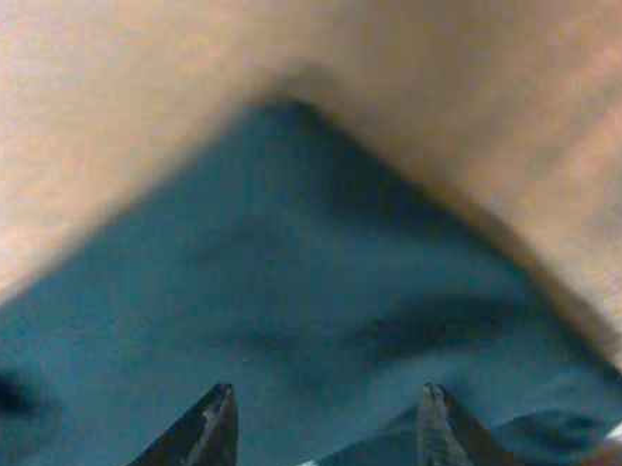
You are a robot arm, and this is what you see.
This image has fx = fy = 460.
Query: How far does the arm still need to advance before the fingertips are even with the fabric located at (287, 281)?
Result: 0.08 meters or so.
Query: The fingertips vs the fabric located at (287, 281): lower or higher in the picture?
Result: The fingertips are lower in the picture.
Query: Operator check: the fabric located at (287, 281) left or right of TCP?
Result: Left, no doubt.
